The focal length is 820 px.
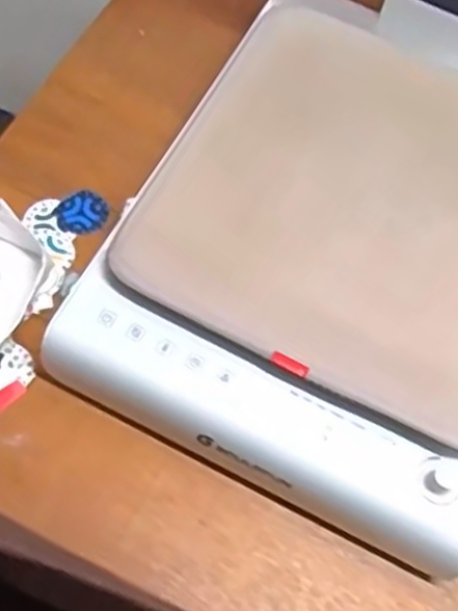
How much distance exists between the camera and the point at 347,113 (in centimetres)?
81.6

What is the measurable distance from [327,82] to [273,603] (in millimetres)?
498

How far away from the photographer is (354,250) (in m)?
0.776

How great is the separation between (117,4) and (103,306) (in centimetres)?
46.3

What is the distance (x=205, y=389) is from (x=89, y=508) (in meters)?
0.163

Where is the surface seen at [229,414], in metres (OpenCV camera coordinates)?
(0.000, 0.098, 0.731)

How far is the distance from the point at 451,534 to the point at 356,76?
0.448m

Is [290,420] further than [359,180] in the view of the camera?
No

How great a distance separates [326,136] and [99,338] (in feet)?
0.962

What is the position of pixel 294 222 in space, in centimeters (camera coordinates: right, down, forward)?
(6.1, -7.7, 77.3)

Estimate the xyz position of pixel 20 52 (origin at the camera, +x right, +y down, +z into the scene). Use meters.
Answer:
(-0.500, -0.603, 1.973)

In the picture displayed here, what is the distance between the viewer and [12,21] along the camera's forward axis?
193.6 cm

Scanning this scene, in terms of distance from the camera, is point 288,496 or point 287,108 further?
point 287,108

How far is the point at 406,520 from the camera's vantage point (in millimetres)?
692

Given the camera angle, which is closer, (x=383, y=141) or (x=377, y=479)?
(x=377, y=479)

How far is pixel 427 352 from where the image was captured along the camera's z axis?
0.749 metres

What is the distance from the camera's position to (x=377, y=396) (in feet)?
2.409

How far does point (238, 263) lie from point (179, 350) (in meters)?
0.098

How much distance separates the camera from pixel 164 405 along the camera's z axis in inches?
29.07

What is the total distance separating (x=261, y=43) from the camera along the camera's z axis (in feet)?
2.789

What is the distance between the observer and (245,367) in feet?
2.426
